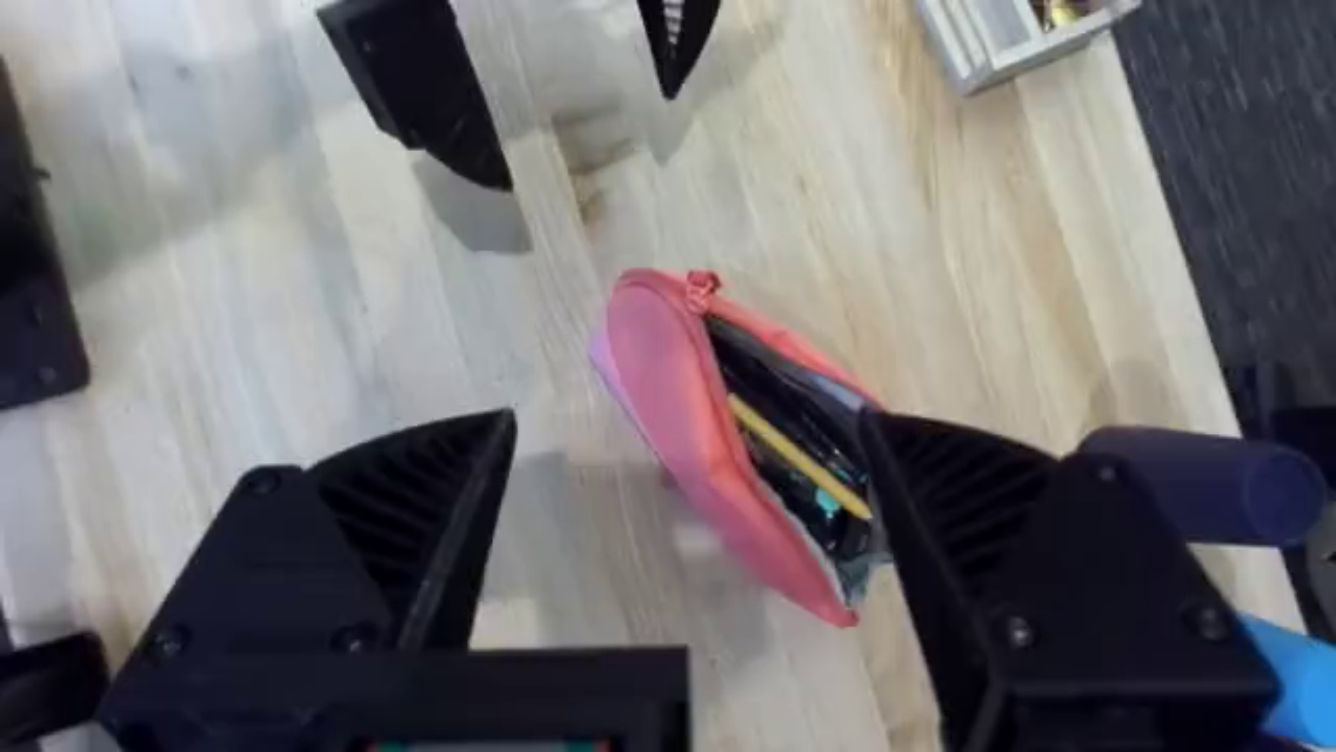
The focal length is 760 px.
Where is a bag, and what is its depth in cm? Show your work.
Position in the image: (800, 400)
Opposite edges: (689, 499), (828, 360)
Size in pixels = √((828 − 689)² + (499 − 360)²) = 197 px
Physical size ≈ 11.0 cm
Depth = focal length × physical size ÷ size in pixels = 760 × 11.0 ÷ 197 = 42.4 cm
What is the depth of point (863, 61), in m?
0.517
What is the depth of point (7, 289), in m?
0.414
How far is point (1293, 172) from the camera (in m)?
1.559
